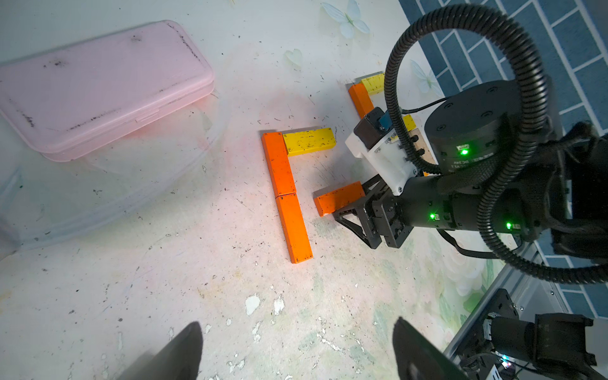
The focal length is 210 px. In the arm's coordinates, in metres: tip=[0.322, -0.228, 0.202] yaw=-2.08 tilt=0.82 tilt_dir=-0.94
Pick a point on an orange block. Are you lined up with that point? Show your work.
Orange block: pixel (290, 212)
Going straight down, the gripper lands at: (235, 286)
Offset right in the picture ≈ 0.065 m
Offset up in the picture ≈ 0.088 m
Picture right, in the arm's axes = (cos(yaw), sin(yaw)) = (cos(-2.08), sin(-2.08)) = (-0.487, -0.873)
Picture up, in the arm's axes = (-sin(yaw), cos(yaw)) = (0.873, -0.487)
Move = offset right * picture right + offset up * picture up = 0.065 * (-0.487, -0.873) + 0.088 * (0.873, -0.487) = (0.045, -0.100) m
Target = tip + move = (0.322, -0.228) + (0.045, -0.100) = (0.367, -0.328) m
Distance to move = sqrt(0.045^2 + (-0.100)^2) = 0.110 m
Lined up (within 0.02 m)? 0.110 >= 0.02, so no
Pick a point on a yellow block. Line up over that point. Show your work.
Yellow block: pixel (307, 141)
Going straight down, the gripper lands at: (235, 286)
Offset right in the picture ≈ 0.091 m
Offset up in the picture ≈ 0.194 m
Picture right, in the arm's axes = (cos(yaw), sin(yaw)) = (cos(-2.08), sin(-2.08)) = (-0.487, -0.873)
Picture up, in the arm's axes = (-sin(yaw), cos(yaw)) = (0.873, -0.487)
Move = offset right * picture right + offset up * picture up = 0.091 * (-0.487, -0.873) + 0.194 * (0.873, -0.487) = (0.125, -0.174) m
Target = tip + move = (0.322, -0.228) + (0.125, -0.174) = (0.447, -0.402) m
Distance to move = sqrt(0.125^2 + (-0.174)^2) = 0.214 m
Lined up to begin with (within 0.02 m)? 0.214 >= 0.02, so no
